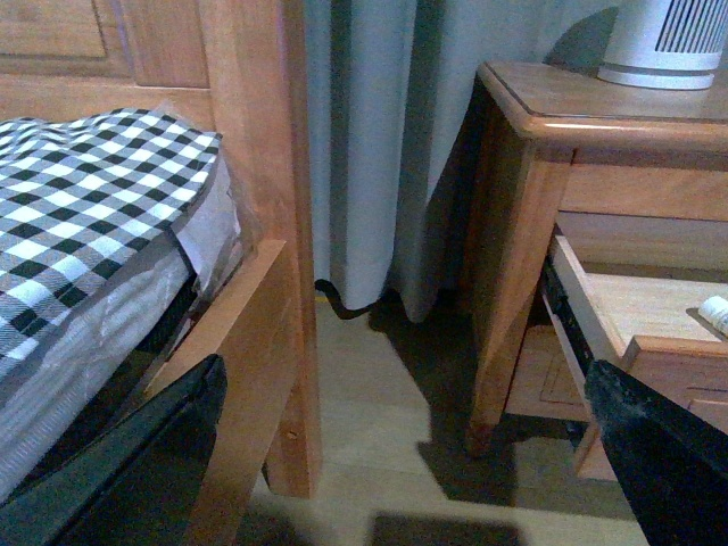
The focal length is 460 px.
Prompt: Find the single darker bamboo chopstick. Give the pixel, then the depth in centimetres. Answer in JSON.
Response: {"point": null, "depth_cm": null}

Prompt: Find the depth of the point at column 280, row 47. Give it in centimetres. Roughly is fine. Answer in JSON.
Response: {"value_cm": 31}

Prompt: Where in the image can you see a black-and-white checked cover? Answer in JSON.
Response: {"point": [79, 193]}

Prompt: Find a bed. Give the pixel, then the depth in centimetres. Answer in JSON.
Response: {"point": [228, 342], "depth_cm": 28}

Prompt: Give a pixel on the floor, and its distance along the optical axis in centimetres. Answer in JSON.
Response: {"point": [375, 432], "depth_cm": 71}

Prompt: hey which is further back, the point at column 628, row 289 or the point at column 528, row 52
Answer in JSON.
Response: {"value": "point at column 528, row 52"}

